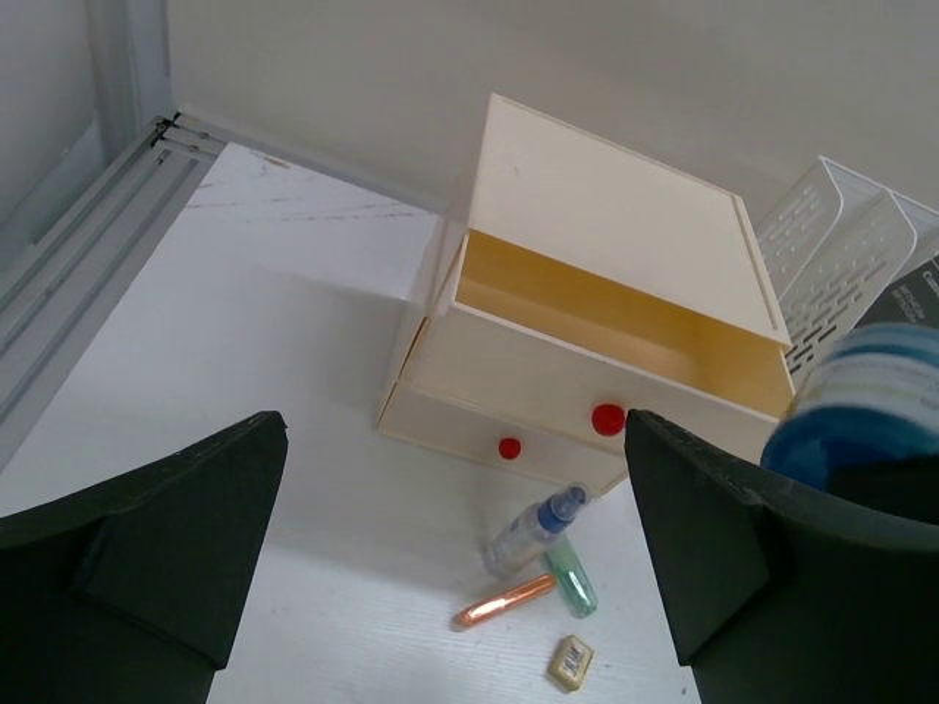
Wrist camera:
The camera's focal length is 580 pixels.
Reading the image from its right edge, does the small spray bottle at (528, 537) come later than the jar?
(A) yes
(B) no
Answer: (A) yes
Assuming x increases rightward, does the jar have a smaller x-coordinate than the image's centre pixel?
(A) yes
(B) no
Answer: (B) no
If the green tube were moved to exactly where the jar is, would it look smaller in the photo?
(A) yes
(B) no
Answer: (B) no
